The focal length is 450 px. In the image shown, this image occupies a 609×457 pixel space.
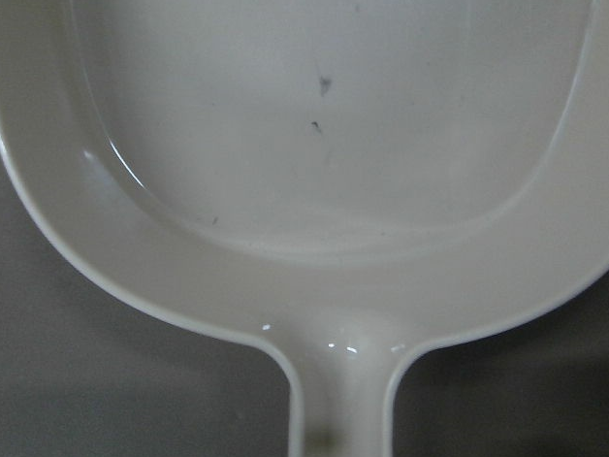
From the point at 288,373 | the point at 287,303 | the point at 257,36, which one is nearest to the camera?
the point at 288,373

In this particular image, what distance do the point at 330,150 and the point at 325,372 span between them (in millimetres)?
88

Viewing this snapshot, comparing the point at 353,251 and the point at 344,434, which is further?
the point at 353,251

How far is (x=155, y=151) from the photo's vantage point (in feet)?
0.584

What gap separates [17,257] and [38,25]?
0.089 metres

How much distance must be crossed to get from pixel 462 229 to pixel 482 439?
96mm

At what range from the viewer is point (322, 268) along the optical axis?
18.4 cm

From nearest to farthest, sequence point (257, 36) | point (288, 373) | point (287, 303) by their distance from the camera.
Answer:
point (288, 373)
point (287, 303)
point (257, 36)

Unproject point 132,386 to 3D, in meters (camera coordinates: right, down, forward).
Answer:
(-0.072, 0.066, 0.189)

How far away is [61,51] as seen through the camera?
0.168m

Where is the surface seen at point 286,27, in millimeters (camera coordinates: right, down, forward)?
(-7, -78, 177)

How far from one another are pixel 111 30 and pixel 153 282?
0.102m

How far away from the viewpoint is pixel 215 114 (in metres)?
0.178

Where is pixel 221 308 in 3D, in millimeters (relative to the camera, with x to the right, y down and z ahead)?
(-26, 25, 140)

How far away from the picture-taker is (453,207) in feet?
0.614

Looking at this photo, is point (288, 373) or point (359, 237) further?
point (359, 237)

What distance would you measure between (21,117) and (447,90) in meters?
0.155

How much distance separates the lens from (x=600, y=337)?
0.654 feet

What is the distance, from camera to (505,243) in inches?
6.85

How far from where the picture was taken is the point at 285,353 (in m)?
0.128

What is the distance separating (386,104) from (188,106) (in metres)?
0.079

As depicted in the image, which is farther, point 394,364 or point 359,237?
point 359,237

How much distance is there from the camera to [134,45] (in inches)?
6.84
